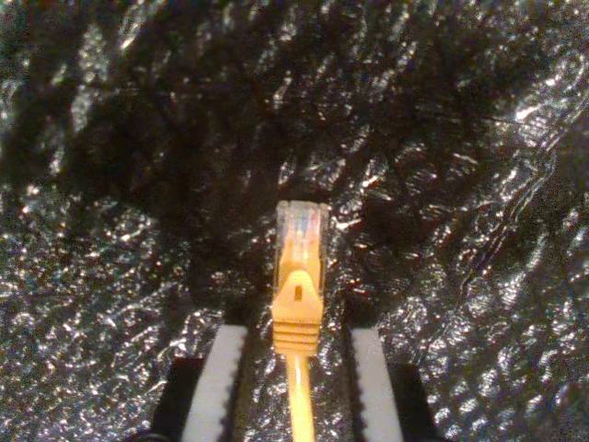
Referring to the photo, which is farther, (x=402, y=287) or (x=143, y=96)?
(x=402, y=287)

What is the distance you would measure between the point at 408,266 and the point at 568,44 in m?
0.06

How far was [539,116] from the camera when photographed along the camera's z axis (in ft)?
0.39

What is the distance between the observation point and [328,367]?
159 millimetres

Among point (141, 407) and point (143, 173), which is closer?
point (143, 173)

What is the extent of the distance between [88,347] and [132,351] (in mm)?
11

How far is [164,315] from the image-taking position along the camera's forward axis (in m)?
0.14

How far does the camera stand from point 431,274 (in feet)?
0.47

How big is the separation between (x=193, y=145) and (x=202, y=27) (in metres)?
0.02

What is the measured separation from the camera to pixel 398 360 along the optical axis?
0.16m

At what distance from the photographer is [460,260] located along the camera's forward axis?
141mm

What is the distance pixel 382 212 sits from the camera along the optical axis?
0.13 meters

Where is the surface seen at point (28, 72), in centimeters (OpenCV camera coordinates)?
(-5.0, -2.7, 10.4)

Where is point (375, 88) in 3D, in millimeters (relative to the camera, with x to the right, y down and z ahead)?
(15, -26, 113)

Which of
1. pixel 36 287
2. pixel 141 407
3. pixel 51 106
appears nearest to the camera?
pixel 51 106

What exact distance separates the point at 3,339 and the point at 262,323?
0.209 ft

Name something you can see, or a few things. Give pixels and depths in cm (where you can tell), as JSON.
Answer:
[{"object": "cable", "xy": [298, 296]}, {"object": "black mat", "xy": [110, 230], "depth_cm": 12.6}]

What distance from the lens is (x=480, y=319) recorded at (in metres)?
0.15
